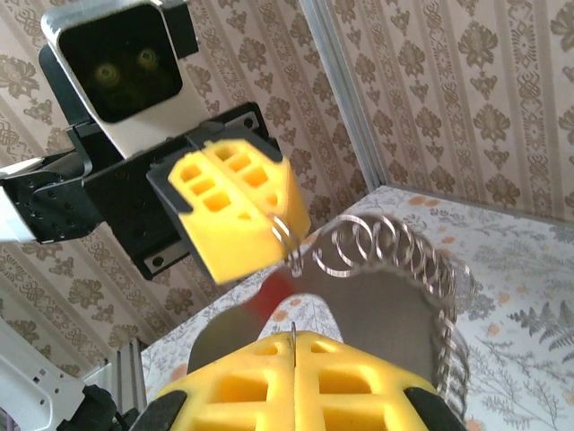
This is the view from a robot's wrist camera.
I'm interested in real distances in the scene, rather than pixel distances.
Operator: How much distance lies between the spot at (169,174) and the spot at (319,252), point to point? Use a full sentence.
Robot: Between the spot at (169,174) and the spot at (319,252), the distance is 73 mm.
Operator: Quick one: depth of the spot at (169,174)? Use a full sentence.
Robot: Seen from the camera, the spot at (169,174) lies at a depth of 149 mm.
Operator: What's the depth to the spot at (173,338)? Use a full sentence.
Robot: The spot at (173,338) sits 743 mm from the camera.
